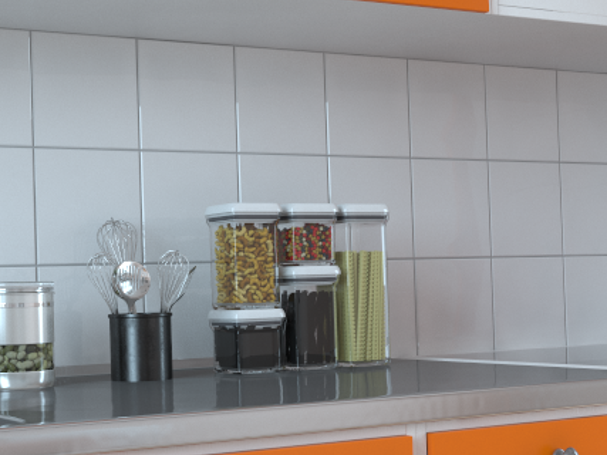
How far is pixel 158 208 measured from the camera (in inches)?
81.6

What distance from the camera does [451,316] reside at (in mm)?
2404

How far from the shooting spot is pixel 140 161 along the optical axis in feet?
6.76

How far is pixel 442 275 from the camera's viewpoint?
240 cm

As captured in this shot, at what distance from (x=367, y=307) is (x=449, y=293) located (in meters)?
0.41

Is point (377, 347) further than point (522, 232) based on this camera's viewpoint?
No

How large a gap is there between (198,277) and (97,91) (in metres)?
0.35

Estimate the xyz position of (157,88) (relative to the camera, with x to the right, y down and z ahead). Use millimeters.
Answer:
(-243, -230, 2082)

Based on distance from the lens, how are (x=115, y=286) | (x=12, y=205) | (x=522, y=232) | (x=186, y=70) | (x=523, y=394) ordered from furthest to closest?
1. (x=522, y=232)
2. (x=186, y=70)
3. (x=12, y=205)
4. (x=115, y=286)
5. (x=523, y=394)

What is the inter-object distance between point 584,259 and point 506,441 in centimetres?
110

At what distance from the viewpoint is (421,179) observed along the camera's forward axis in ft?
7.82

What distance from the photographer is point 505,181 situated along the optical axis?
250 centimetres

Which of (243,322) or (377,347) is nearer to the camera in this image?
(243,322)

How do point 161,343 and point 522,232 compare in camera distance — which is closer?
point 161,343

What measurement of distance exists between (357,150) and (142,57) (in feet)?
1.48

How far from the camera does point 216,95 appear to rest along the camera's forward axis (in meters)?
2.15

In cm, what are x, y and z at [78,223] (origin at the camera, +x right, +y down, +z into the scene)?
(-36, -1, 199)

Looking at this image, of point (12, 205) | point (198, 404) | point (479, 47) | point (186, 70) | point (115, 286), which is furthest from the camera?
point (479, 47)

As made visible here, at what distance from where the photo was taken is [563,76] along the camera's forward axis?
2.60 metres

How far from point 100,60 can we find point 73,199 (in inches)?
9.2

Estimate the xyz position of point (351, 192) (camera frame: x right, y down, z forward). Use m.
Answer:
(0.09, -0.06, 2.29)

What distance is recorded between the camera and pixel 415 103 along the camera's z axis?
2.39 metres

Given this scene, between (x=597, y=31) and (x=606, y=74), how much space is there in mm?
460
